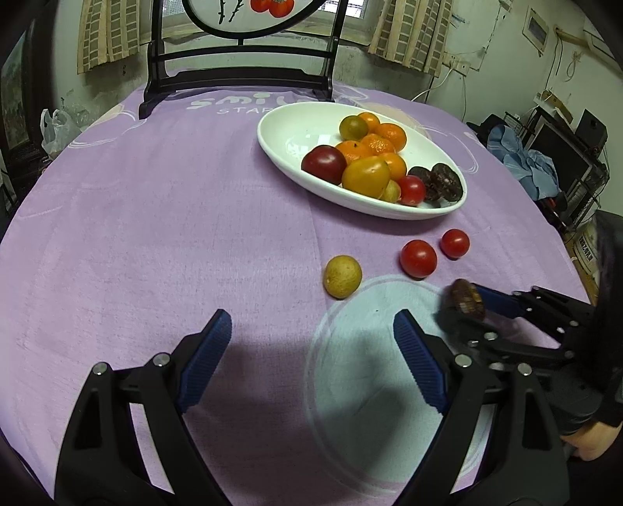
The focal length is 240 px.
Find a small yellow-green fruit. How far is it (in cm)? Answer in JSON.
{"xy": [342, 276], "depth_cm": 14.8}
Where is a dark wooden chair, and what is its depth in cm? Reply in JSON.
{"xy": [241, 74], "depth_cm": 34.9}
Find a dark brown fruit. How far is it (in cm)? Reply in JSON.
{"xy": [466, 299], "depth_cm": 14.6}
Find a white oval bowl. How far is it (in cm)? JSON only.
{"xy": [288, 132], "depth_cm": 27.4}
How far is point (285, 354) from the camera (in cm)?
12.9
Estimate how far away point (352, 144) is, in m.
0.216
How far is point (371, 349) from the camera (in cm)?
13.9
